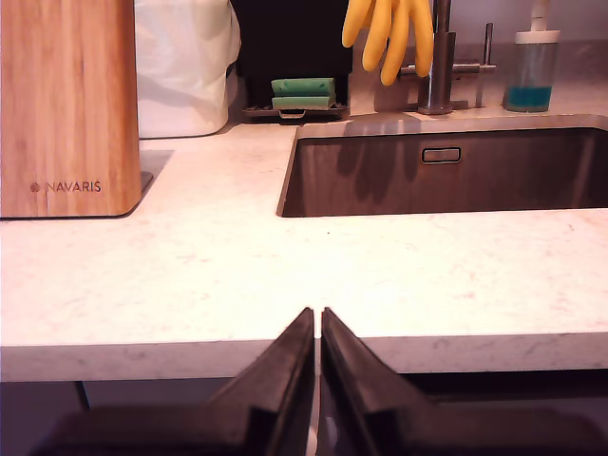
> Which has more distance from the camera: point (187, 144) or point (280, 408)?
point (187, 144)
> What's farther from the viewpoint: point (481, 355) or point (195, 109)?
point (195, 109)
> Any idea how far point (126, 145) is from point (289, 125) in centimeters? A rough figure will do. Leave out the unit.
34
